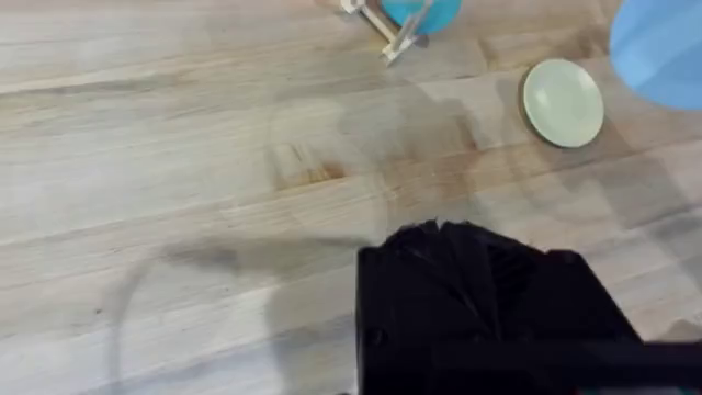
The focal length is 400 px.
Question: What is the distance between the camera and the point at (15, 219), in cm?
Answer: 35.0 centimetres

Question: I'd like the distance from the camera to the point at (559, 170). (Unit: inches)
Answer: 19.2 inches

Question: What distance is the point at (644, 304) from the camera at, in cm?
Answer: 48.3 centimetres

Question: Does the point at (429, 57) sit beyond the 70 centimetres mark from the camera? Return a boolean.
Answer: false

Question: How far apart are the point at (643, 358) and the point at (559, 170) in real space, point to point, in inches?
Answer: 17.0 inches

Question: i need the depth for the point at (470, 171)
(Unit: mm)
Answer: 459 millimetres

